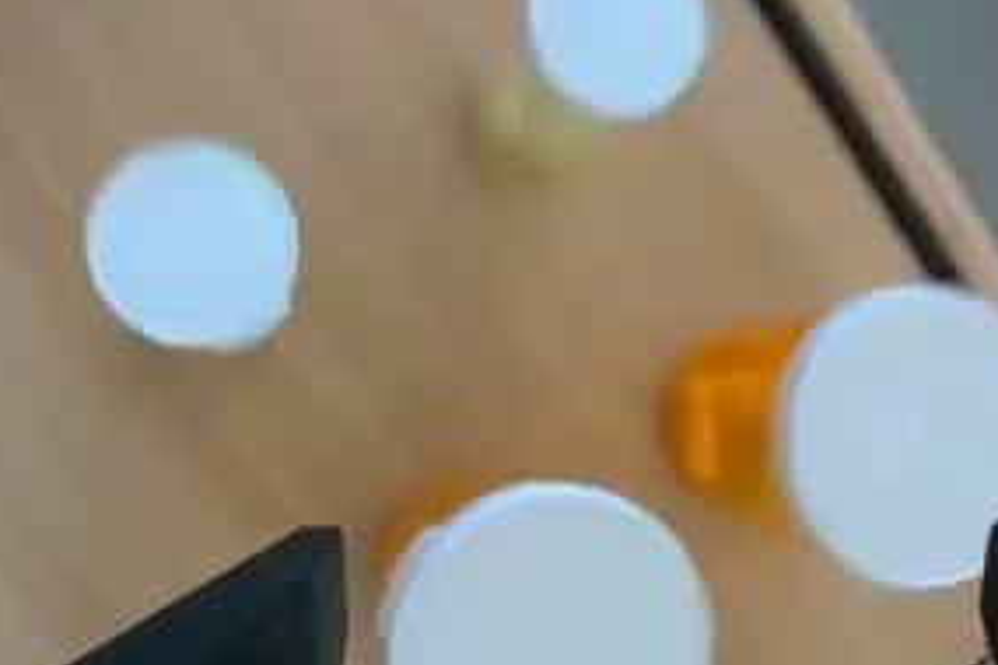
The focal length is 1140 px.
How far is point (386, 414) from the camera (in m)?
0.209
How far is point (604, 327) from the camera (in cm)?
21.9
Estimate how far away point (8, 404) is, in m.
0.194
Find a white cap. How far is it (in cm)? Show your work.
Location: (548, 628)
Edges: (386, 651), (712, 651)
Size in the image = 712 - 386 = 326 px
Actual size ≈ 4.4 cm
Distance from the camera = focal length × actual size / size in the image = 1140 × 4.4 / 326 = 15.4 cm
